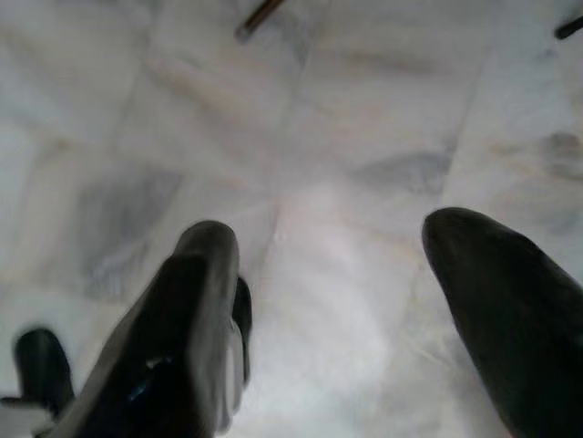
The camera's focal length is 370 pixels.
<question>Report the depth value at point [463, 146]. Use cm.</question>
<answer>Approximately 68.1 cm</answer>
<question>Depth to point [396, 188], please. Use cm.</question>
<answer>Approximately 65.7 cm</answer>
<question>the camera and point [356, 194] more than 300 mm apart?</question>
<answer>Yes</answer>
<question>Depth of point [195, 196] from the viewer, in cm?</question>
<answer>Approximately 63.5 cm</answer>
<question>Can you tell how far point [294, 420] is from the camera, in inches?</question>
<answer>Approximately 24.4 in</answer>
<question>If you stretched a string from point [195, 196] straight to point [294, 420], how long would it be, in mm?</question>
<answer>Approximately 414 mm</answer>
